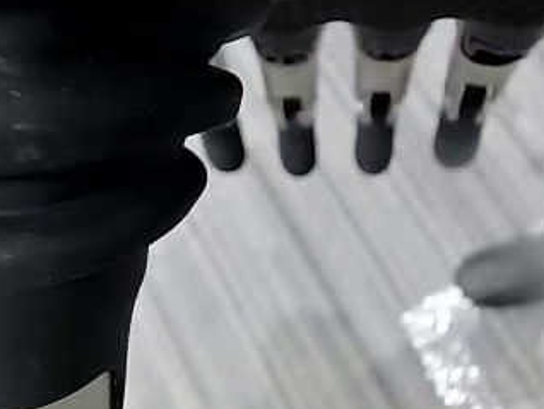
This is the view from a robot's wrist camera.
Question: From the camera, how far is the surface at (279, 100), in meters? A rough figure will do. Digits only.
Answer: 0.15

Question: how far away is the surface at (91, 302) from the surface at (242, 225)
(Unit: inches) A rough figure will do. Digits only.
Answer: 22

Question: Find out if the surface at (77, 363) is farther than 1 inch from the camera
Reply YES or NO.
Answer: YES

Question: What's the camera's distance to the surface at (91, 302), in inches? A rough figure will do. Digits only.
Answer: 3

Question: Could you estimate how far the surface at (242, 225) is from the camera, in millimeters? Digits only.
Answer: 619

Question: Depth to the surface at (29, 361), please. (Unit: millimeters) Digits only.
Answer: 63

